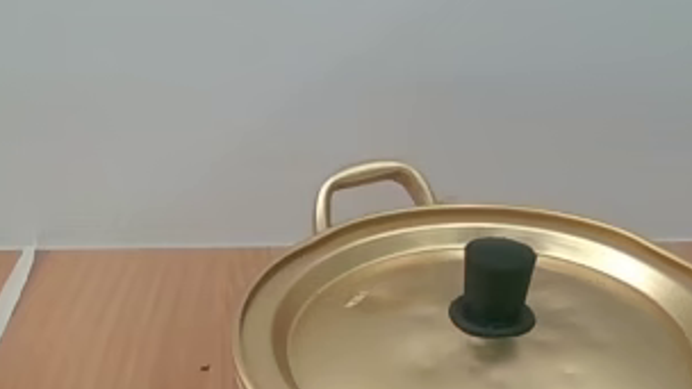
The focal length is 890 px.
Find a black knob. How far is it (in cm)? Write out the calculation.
Location: (490, 310)
Edge pixels: (491, 338), (495, 238)
Apparent span = sqrt((495 - 491)**2 + (338 - 238)**2) = 100 px
Actual span ~ 3.2 cm
Distance = focal length * actual span / apparent span = 890 * 3.2 / 100 = 28.5 cm
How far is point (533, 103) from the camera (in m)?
0.461
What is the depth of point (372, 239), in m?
0.341
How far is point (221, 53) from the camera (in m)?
0.438
